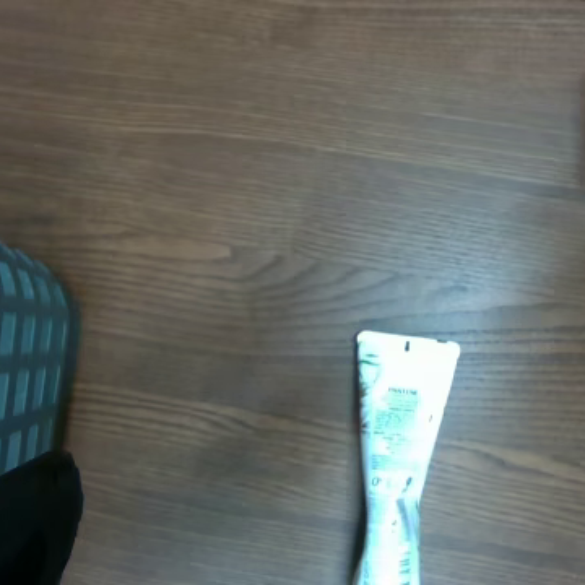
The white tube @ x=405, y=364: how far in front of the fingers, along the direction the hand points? The white tube @ x=405, y=364 is 10.2 in ahead.
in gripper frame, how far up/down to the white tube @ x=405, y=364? It's 5.8 in down in the gripper's frame.
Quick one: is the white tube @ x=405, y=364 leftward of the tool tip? no
